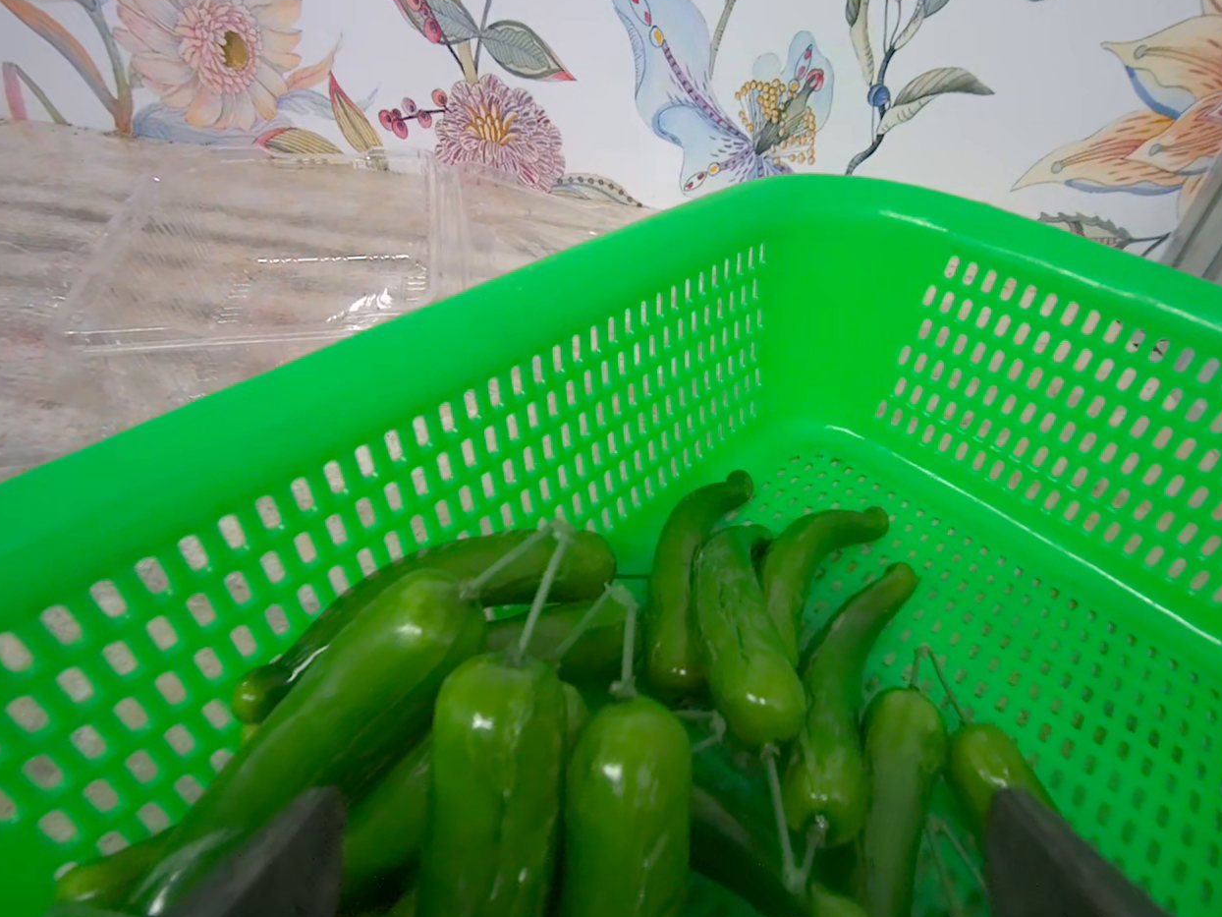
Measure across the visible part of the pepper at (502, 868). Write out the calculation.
Actual size ≈ 1.9 cm
Edge pixels: (421, 860), (552, 874)
Apparent size = √((552 - 421)² + (874 - 860)²) = 132 px
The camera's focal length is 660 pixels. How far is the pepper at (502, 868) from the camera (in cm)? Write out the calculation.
Distance = focal length · actual size / apparent size = 660 · 1.9 / 132 = 9.5 cm
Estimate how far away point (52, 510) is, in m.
0.12
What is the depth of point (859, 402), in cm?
29.0
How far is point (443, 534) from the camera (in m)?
0.18
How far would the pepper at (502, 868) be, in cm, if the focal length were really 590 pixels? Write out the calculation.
Distance = focal length · actual size / apparent size = 590 · 1.9 / 132 = 8.5 cm
